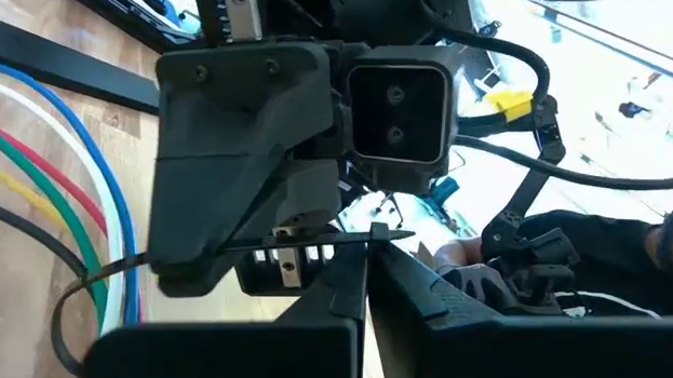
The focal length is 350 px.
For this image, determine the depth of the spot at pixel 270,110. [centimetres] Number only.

10.8

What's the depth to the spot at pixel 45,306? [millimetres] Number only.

149

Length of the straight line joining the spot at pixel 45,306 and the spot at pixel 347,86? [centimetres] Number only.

15.7

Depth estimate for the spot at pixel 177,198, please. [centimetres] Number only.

8.8

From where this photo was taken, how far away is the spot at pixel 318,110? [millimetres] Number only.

121

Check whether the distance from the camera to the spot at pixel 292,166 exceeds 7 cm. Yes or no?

yes

